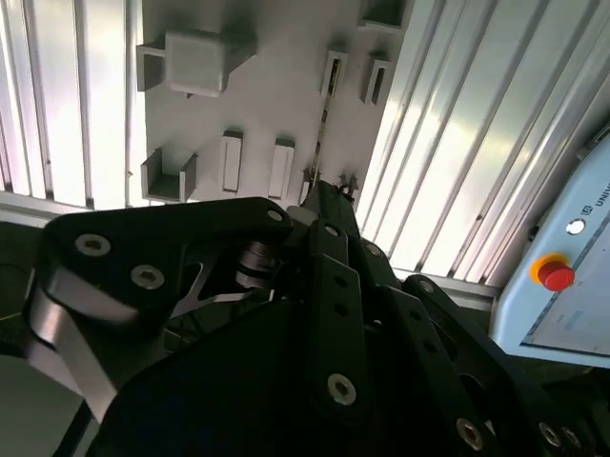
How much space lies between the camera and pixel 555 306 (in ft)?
1.331

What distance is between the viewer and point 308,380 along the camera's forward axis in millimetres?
63

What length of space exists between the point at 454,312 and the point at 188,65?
0.163 meters

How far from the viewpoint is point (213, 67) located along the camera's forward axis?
18.5 cm

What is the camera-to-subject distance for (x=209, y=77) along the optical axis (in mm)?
187

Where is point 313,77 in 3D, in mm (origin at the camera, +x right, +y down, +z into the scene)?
(8, -125, 316)

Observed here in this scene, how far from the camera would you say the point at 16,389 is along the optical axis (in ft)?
4.890

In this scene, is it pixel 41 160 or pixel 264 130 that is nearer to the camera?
pixel 264 130

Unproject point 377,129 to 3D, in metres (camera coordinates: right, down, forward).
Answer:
(0.067, -0.088, 0.339)

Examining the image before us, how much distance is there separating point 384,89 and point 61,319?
0.951ft

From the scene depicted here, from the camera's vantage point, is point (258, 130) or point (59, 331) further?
point (258, 130)

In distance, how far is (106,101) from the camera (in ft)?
1.091

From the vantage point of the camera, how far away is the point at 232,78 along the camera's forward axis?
1.036ft

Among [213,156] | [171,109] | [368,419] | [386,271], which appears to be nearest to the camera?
[368,419]

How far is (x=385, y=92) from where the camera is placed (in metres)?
0.320

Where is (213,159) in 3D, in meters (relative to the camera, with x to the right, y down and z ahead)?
(-0.084, -0.062, 0.352)

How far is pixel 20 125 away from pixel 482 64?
41.7 cm

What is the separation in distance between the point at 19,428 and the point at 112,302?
182.9 cm

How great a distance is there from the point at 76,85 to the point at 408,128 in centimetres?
29.7

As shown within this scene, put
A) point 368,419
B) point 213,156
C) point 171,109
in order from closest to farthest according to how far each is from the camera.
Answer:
1. point 368,419
2. point 171,109
3. point 213,156

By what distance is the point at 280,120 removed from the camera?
33.3cm

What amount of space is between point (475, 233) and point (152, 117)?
0.345 metres

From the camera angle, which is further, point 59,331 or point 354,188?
point 354,188
